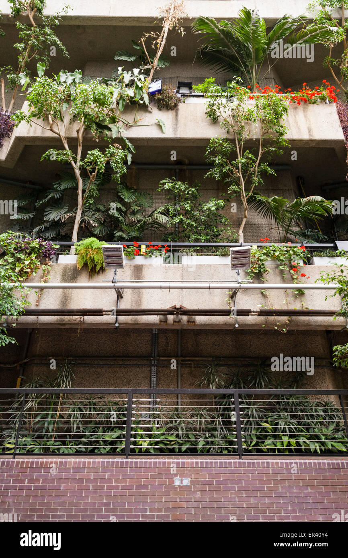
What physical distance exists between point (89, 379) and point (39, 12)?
9192 mm

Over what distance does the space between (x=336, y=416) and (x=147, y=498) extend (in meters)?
4.03

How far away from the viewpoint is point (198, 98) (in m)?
8.83

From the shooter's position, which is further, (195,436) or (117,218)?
(117,218)

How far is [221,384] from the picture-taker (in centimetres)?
725

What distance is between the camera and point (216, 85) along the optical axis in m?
8.90

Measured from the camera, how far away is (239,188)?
8133 mm

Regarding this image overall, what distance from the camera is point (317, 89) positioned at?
28.8 feet

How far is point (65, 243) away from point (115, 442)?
12.3 ft

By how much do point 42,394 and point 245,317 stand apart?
4.19 metres

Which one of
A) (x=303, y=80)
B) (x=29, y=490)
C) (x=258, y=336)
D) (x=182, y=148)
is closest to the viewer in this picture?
(x=29, y=490)

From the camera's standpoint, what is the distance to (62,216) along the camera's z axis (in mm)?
8648

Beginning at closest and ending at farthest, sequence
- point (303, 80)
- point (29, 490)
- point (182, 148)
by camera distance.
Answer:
point (29, 490) → point (182, 148) → point (303, 80)

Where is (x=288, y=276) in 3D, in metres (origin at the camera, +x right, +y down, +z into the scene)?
(2.08, -0.05, 6.59)

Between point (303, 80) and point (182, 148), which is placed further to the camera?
point (303, 80)

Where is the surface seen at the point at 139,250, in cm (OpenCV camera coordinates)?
(-65, -55, 689)

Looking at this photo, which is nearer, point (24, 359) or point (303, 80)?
point (24, 359)

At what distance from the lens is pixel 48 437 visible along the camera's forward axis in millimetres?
6613

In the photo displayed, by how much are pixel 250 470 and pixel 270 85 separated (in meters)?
10.1

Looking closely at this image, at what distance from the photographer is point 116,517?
421 cm

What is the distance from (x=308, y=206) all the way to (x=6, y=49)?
380 inches

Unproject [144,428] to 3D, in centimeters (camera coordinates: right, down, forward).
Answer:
(-56, 281, 685)

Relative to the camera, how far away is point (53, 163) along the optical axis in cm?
993
